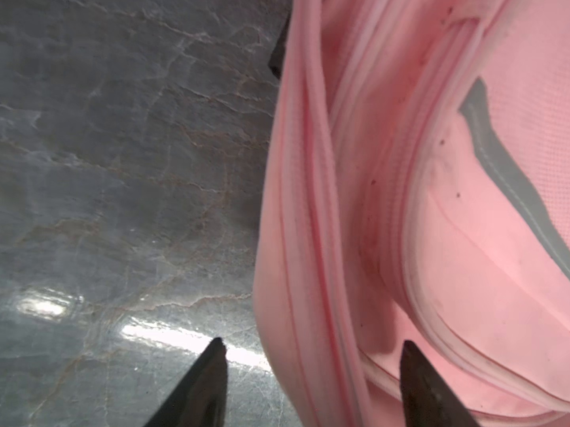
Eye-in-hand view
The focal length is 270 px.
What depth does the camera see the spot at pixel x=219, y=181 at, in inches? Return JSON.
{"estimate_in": 5.3}
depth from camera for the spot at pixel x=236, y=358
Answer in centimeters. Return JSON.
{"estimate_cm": 15.4}
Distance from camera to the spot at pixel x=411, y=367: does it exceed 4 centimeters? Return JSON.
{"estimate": true}
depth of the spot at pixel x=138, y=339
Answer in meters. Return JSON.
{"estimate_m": 0.139}
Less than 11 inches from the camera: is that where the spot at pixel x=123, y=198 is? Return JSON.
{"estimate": true}
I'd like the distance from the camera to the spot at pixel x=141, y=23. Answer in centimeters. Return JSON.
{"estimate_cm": 11.6}
